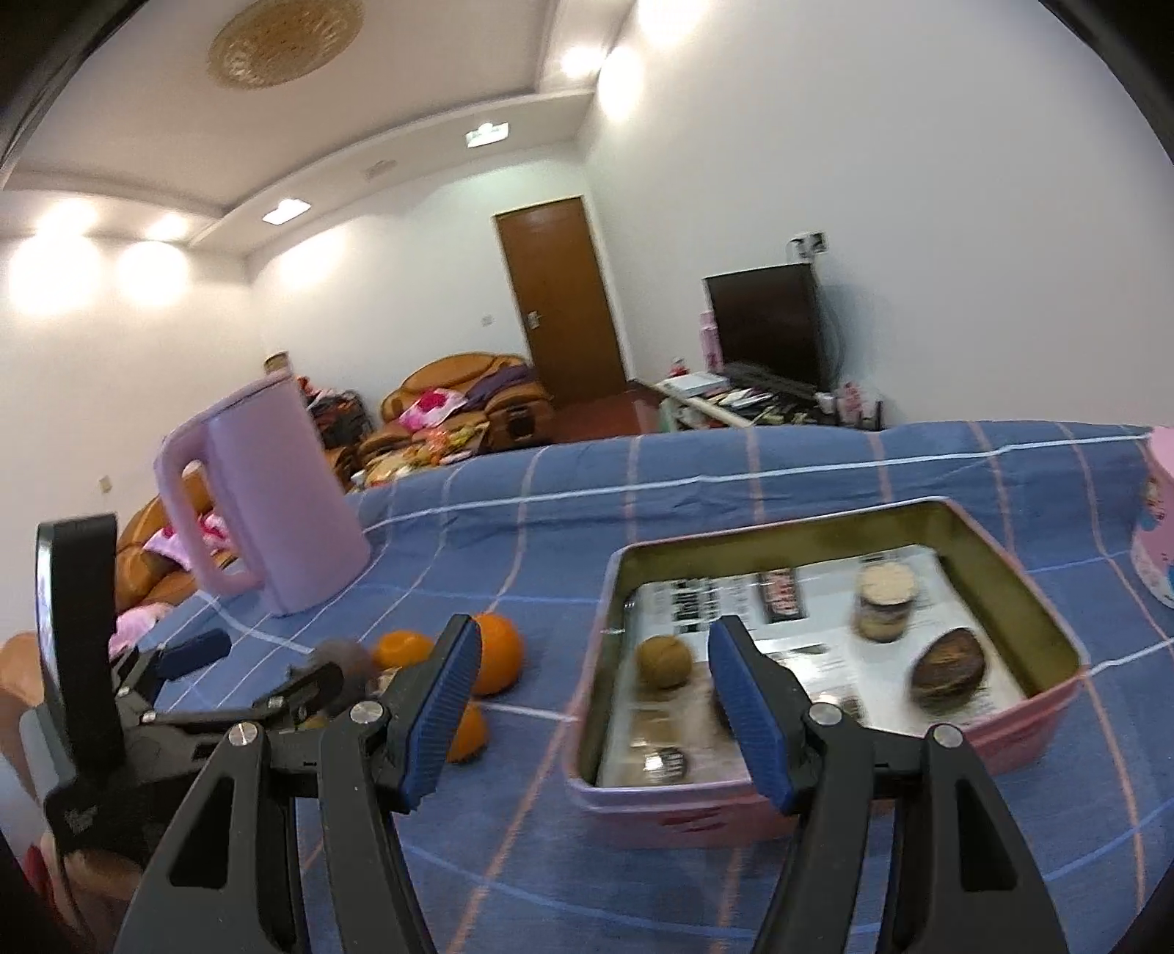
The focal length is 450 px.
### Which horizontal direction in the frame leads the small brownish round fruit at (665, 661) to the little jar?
right

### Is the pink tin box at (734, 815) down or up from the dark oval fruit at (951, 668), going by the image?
down

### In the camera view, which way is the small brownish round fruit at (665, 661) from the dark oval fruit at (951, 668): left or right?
left

